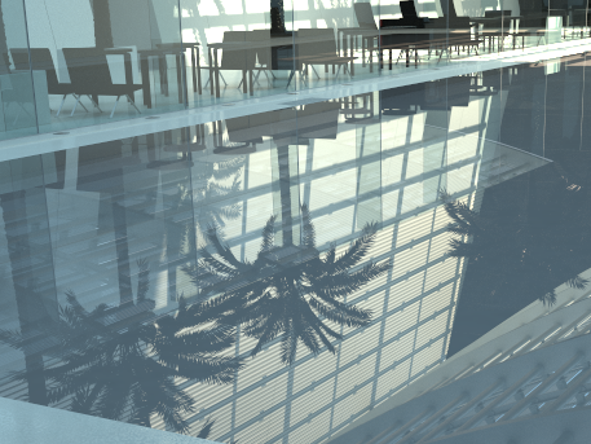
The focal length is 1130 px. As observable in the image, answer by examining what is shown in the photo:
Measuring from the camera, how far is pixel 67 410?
14.3ft

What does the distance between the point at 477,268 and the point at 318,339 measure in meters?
1.58

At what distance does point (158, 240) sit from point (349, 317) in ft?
7.68

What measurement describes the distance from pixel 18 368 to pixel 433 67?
18.2 m

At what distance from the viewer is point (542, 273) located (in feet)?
20.5

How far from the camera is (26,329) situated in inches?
217

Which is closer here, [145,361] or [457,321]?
[145,361]

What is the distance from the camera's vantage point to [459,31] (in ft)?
76.3

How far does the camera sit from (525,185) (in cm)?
910

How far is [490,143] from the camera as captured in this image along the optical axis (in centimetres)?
1170

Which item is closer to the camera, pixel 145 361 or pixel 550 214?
pixel 145 361

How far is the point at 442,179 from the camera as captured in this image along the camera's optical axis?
31.4ft

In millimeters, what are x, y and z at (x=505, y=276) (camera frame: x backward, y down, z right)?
(-6223, 301, 1155)

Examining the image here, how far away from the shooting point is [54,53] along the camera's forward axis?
13.6 metres

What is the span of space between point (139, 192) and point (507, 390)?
5545 millimetres

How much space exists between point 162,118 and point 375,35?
6.57 m

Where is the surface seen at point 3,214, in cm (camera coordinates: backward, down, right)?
(-866, -5, -221)

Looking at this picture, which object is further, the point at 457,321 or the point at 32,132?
the point at 32,132

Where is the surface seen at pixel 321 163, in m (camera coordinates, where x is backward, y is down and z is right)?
(-10.69, -0.53, 0.24)

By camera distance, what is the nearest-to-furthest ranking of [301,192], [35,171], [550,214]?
[550,214] → [301,192] → [35,171]

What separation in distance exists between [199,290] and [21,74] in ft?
25.4

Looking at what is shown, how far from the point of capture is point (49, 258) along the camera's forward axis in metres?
7.09

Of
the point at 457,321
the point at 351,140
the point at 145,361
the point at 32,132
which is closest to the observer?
the point at 145,361
